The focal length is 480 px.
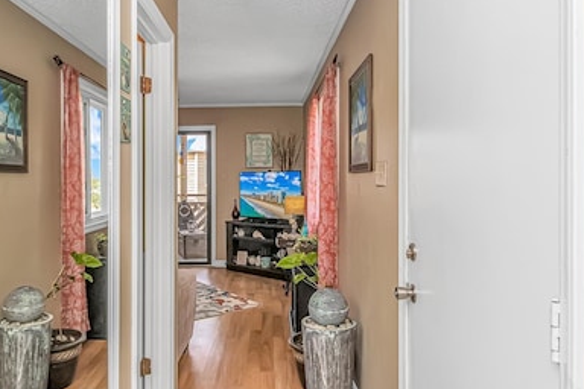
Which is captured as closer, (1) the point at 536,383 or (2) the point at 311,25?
(1) the point at 536,383

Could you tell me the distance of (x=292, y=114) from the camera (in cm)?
767

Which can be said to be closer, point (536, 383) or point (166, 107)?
point (536, 383)

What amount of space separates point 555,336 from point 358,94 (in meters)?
2.14

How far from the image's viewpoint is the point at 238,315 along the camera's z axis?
4.99 meters

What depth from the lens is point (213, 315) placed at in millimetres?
4948

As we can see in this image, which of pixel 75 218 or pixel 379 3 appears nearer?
pixel 75 218

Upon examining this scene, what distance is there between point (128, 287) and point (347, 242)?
187cm

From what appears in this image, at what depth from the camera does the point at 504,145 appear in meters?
1.11

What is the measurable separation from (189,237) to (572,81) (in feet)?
23.8

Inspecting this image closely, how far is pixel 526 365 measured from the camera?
1.04 meters

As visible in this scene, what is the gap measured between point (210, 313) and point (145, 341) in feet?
8.11

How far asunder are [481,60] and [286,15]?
2416mm

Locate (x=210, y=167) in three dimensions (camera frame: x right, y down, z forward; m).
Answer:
(-1.33, -0.44, 7.64)

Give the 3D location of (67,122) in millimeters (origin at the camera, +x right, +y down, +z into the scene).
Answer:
(-586, -189, 1199)

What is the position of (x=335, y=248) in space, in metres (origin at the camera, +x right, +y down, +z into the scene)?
(0.32, 0.40, 3.72)

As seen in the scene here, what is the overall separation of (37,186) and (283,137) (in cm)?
668

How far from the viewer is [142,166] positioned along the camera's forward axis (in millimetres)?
2482

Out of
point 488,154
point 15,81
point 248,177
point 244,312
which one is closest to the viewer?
point 15,81

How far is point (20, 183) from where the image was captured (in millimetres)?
991

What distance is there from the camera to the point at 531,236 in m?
1.01

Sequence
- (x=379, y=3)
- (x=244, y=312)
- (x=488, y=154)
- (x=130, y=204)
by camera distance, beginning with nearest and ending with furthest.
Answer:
(x=488, y=154)
(x=130, y=204)
(x=379, y=3)
(x=244, y=312)

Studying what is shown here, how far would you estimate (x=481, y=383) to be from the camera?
1.26 metres
